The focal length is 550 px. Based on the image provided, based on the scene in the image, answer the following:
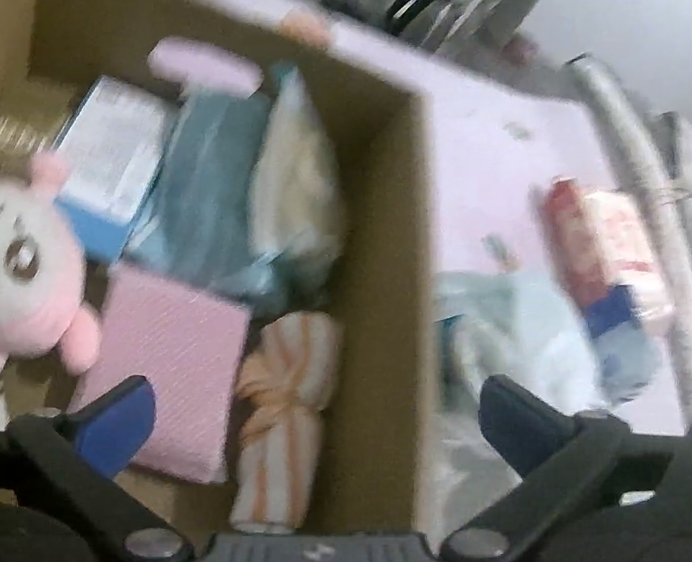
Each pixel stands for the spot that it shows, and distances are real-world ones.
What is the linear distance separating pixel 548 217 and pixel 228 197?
1.323 ft

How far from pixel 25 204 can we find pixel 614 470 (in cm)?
25.6

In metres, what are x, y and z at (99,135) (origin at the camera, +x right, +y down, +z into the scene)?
(-0.160, -0.094, 0.325)

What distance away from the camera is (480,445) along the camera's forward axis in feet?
0.896

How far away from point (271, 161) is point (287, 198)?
24 mm

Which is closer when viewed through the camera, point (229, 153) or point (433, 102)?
point (229, 153)

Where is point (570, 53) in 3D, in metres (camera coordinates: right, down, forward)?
(0.935, -0.921, 1.999)

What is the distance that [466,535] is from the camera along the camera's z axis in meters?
0.065

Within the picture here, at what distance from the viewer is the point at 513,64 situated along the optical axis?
1895 millimetres

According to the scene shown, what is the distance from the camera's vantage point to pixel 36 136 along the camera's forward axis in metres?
0.298

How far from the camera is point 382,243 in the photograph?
32.0cm

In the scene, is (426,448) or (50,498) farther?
(426,448)

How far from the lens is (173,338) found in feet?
0.916

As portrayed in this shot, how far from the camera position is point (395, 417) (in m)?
0.249

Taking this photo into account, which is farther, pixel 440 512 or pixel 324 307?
pixel 324 307

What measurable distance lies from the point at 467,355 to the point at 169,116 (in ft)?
0.824

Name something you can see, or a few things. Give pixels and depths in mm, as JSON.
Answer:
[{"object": "pink bed sheet", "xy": [497, 150], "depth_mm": 607}, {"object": "cardboard box", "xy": [390, 268], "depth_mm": 303}, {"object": "wipes pack", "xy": [600, 239], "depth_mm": 529}, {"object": "striped orange cloth", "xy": [283, 416], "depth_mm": 281}, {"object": "blue towel", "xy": [217, 187], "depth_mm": 321}, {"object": "pale pouch", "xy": [298, 187], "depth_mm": 324}]

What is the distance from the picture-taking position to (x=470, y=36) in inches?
72.30
